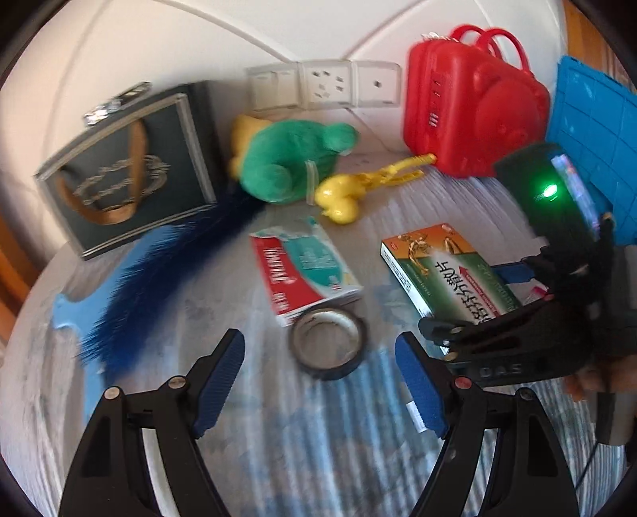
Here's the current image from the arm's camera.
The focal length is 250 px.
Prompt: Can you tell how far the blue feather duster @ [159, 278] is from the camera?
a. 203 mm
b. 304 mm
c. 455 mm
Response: a

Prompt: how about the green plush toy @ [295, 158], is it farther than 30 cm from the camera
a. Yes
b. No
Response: b

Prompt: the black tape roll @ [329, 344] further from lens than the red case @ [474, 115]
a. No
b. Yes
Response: a

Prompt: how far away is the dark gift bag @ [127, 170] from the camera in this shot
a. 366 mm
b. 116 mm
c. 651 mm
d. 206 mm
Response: d

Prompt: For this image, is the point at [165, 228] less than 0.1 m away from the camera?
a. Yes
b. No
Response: b

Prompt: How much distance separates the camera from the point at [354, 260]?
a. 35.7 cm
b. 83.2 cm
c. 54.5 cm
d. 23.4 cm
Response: d

